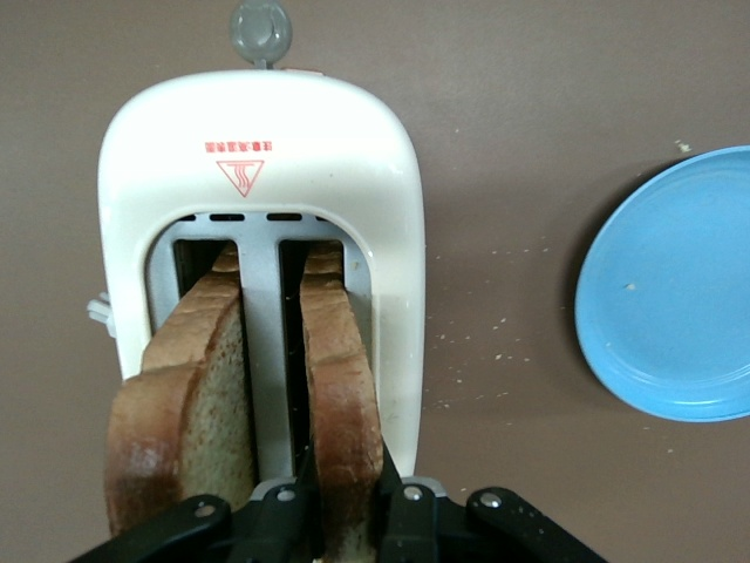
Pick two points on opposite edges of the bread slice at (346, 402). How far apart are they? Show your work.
Real span ≈ 1.8 cm
Endpoints: (310, 406), (375, 399)
Apparent span = √((375 − 310)² + (406 − 399)²) = 65 px
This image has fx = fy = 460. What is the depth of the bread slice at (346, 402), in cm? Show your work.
Depth = focal length × real span / apparent span = 460 × 1.8 / 65 = 12.7 cm
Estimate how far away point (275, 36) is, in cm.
16.6
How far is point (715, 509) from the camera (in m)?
0.389
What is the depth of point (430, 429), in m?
0.377
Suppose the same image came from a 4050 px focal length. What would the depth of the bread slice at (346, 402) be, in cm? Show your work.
Depth = focal length × real span / apparent span = 4050 × 1.8 / 65 = 112.2 cm
